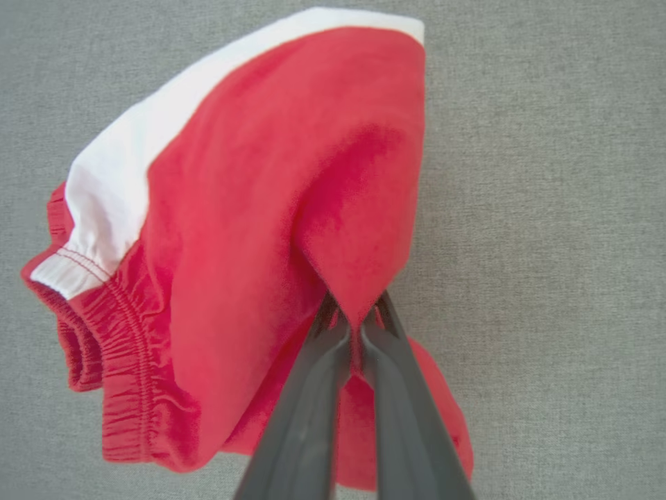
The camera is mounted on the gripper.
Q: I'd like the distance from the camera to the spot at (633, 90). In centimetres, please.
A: The depth of the spot at (633, 90) is 15.4 cm.
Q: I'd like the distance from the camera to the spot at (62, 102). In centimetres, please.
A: The depth of the spot at (62, 102) is 21.6 cm.
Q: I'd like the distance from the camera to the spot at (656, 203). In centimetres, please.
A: The depth of the spot at (656, 203) is 14.8 cm.
